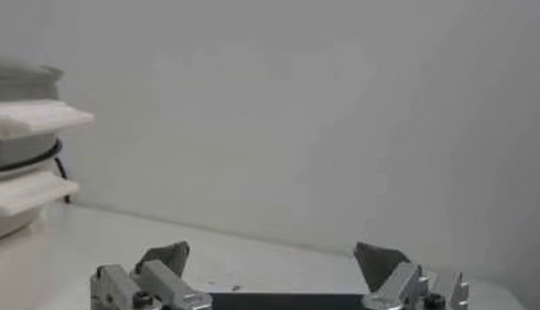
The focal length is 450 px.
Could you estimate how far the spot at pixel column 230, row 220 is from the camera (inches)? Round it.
25
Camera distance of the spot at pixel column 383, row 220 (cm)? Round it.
61
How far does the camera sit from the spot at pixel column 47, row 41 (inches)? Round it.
26
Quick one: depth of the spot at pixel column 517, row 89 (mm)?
549
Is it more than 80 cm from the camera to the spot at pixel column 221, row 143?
No.
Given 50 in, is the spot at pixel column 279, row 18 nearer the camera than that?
Yes.
